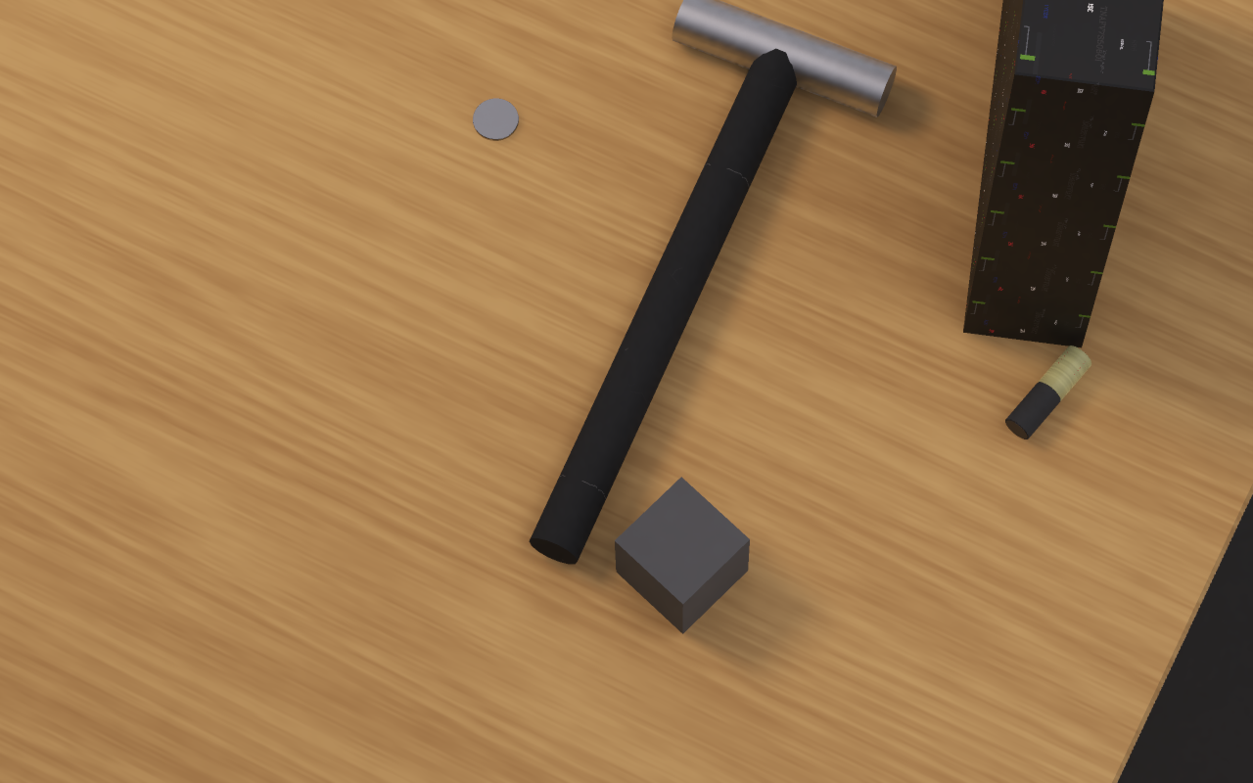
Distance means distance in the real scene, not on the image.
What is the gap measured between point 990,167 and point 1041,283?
0.063 m

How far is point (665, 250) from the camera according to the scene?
5.431 feet

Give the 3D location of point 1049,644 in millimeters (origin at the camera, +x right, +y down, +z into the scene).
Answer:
(198, 118, 1594)

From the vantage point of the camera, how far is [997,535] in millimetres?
1614

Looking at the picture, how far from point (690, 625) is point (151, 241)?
332 mm

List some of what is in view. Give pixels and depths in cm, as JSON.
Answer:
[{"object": "coin", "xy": [495, 119], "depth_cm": 169.8}, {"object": "hammer", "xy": [699, 237], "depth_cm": 164.7}]

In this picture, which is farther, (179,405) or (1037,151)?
(179,405)

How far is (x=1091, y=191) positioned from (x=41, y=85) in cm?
54.8

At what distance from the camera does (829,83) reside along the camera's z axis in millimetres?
1682

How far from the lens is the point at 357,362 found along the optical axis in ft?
5.421

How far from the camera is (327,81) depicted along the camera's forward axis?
5.610ft

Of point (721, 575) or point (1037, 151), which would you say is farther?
point (721, 575)

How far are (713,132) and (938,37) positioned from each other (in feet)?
0.411

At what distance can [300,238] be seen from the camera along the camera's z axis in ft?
5.504

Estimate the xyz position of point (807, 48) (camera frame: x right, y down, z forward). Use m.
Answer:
(0.089, -0.169, 1.683)

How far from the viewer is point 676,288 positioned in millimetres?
1637

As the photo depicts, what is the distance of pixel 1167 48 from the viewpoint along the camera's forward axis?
171.0 centimetres
